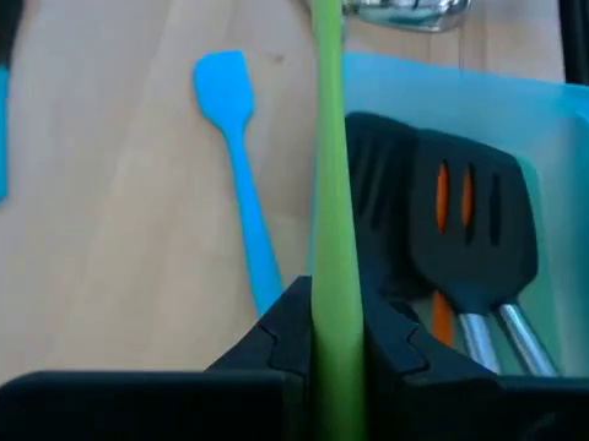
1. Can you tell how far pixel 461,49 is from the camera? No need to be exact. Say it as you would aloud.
Thirty-four centimetres.
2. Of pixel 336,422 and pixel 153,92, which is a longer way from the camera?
Pixel 153,92.
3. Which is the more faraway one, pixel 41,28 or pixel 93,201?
Pixel 41,28.
